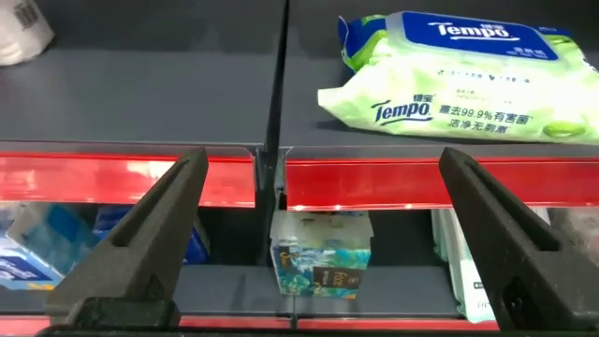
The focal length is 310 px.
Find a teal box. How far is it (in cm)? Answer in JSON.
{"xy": [321, 240], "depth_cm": 40.5}
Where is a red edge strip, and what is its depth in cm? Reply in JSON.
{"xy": [36, 323], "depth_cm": 54.8}
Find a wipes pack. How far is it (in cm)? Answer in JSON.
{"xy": [466, 78], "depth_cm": 18.8}
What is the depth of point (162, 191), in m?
0.10
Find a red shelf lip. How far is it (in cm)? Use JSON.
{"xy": [333, 183], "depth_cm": 22.0}
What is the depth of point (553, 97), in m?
0.18
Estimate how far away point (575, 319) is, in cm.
6.2
